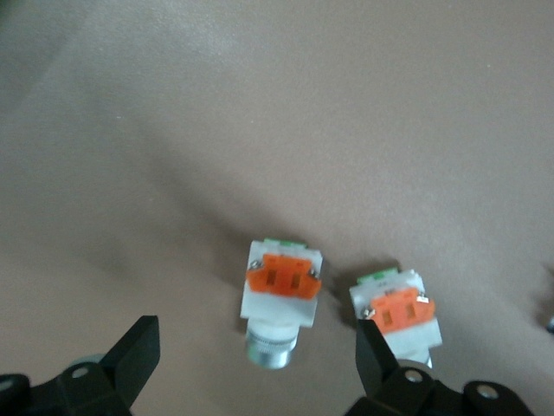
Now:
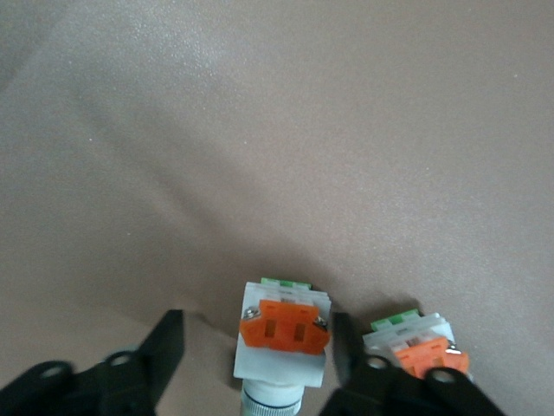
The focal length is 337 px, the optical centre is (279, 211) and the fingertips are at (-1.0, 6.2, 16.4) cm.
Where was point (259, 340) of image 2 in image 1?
[262, 286]
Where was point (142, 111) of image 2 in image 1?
[163, 93]
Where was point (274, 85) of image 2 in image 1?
[278, 71]
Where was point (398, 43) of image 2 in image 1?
[387, 36]
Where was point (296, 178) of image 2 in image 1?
[295, 153]
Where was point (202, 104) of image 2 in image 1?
[215, 87]
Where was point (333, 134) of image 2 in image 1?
[328, 116]
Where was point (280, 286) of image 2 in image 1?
[280, 245]
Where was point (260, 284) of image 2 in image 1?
[263, 243]
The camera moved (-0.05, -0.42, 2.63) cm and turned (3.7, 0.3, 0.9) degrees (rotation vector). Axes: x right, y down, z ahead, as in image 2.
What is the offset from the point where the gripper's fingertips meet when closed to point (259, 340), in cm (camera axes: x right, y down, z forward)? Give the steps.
In image 1: (262, 286)
Lens distortion: small
With the camera's turn undone = (262, 286) rotated by (-3.7, -0.3, -0.9) degrees = (261, 310)
Disparity in y = 310 - 340 = -30 px
Pixels from centre = 310 - 211 = 99 px
Depth = (focal length * move down - pixels from centre * move ahead) / disparity = (337 * (-0.42) - 99 * 2.63) / (-30) = (-141.54 - 260.37) / (-30) = -401.91 / (-30) = 13.4 cm
Right of the camera = (x - centre x) * depth / focal length = (259 - 279) * 13.4 / 337 = -0.8 cm
Down from the camera = (y - centre y) * depth / focal length = (340 - 211) * 13.4 / 337 = 5.1 cm
Offset = (right, down, depth) - fingertips = (-0.8, 5.1, 13.4) - (-1.0, 6.2, 16.4) = (0.2, -1.1, -3.0) cm
If I closed now, would that point be between the fingertips? maybe
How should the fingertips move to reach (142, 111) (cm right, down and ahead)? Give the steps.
In image 1: (163, 93)
Lens distortion: small
With the camera's turn undone = (163, 93) rotated by (-3.7, -0.3, -0.9) degrees = (162, 119)
Disparity in x = 162 - 142 = 20 px
Pixels from centre = 162 - 279 = -117 px
Depth = (focal length * move right - pixels from centre * move ahead) / disparity = (337 * (-0.05) - (-117) * 2.63) / 20 = (-16.85 - (-307.71)) / 20 = 290.86 / 20 = 14.5 cm
Right of the camera = (x - centre x) * depth / focal length = (142 - 279) * 14.5 / 337 = -5.9 cm
Down from the camera = (y - centre y) * depth / focal length = (111 - 211) * 14.5 / 337 = -4.3 cm
Offset = (right, down, depth) - fingertips = (-5.9, -4.3, 14.5) - (-1.0, 6.2, 16.4) = (-4.9, -10.5, -1.9) cm
If I closed now, would that point be between the fingertips? no
